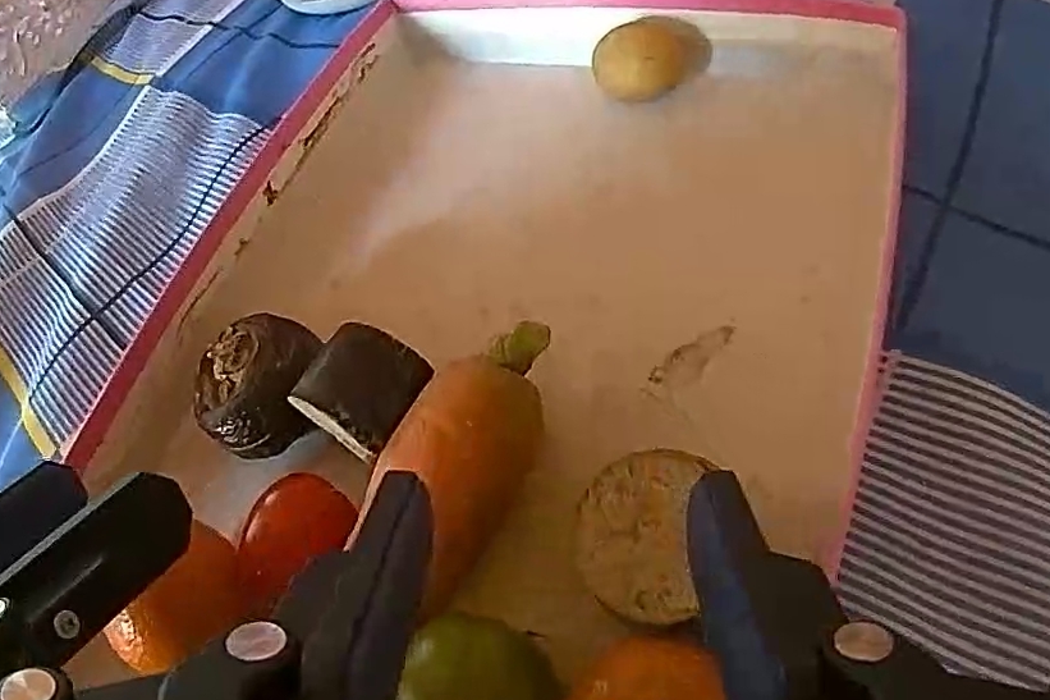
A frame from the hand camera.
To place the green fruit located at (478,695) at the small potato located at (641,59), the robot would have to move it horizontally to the right in the image.
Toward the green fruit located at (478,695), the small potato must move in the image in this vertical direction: down.
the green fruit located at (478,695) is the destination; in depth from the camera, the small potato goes closer
